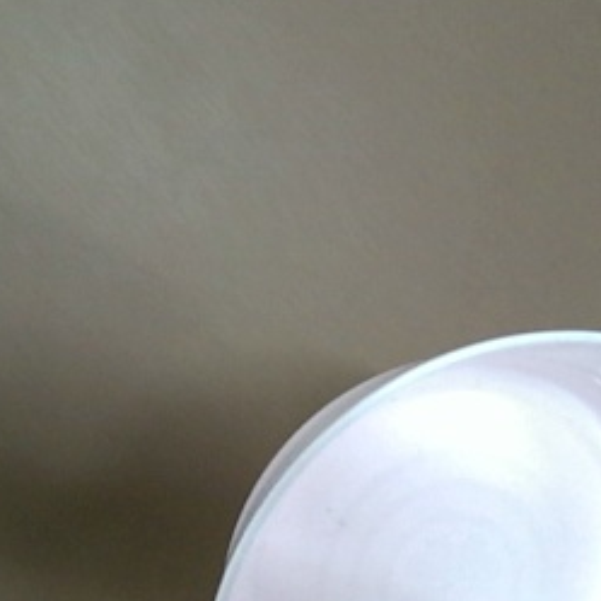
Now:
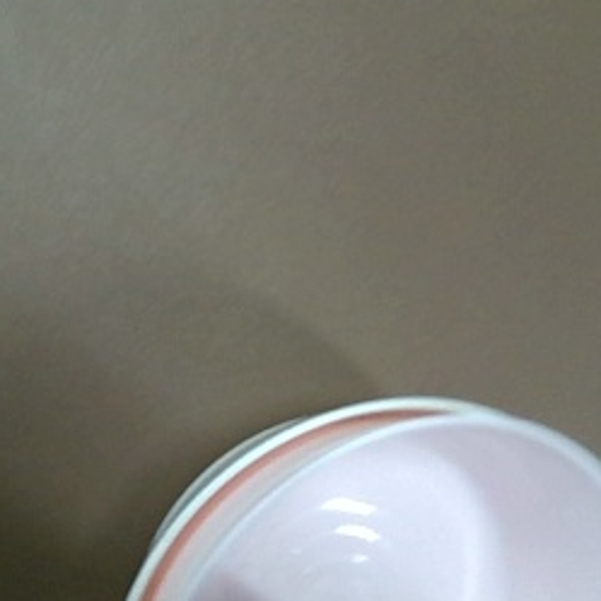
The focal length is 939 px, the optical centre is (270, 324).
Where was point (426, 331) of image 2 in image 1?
out of view
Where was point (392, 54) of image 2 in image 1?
out of view
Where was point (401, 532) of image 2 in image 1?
out of view
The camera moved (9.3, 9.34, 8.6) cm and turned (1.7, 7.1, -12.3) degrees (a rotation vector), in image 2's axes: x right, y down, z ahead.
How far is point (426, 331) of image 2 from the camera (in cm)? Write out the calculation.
In image 1: out of view, so can't triangulate
Depth by eye ≈ 23.7 cm
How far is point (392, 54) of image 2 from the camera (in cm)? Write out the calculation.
In image 1: out of view, so can't triangulate
Depth by eye ≈ 22.8 cm
